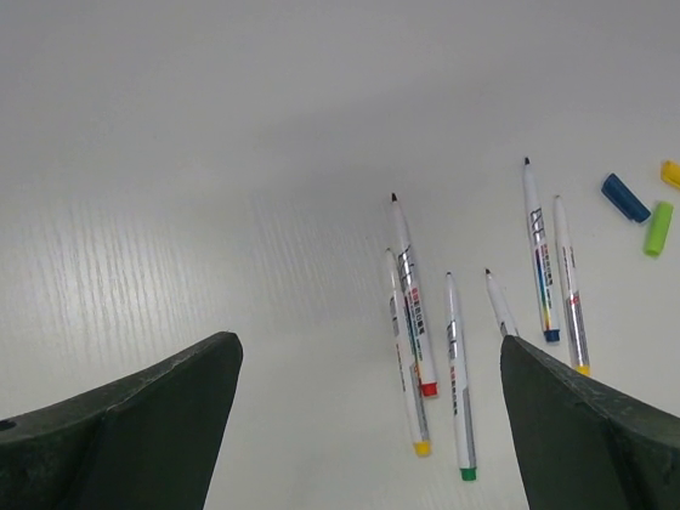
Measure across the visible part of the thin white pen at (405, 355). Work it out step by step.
Physical span: about 12.9 cm
Edge pixels: (387, 250), (423, 455)
Span in pixels = sqrt((423 - 387)^2 + (455 - 250)^2) = 208 px
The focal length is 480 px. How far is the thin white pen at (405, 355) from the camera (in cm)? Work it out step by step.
Depth = focal length * physical span / span in pixels = 480 * 12.9 / 208 = 29.8 cm
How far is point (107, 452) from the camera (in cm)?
8.1
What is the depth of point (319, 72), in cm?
33.3
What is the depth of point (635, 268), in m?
0.345
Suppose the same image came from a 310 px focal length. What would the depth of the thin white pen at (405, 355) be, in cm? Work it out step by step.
Depth = focal length * physical span / span in pixels = 310 * 12.9 / 208 = 19.2 cm
